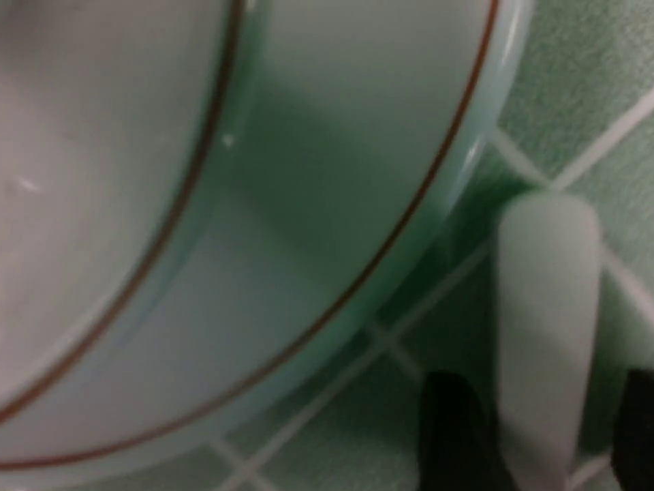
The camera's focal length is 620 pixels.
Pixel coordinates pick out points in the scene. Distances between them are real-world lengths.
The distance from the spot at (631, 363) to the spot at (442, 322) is 36 mm.
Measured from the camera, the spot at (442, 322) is 117 mm away.
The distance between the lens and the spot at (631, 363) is 117 mm.
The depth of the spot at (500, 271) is 107 mm.
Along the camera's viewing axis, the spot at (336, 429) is 122 mm out.
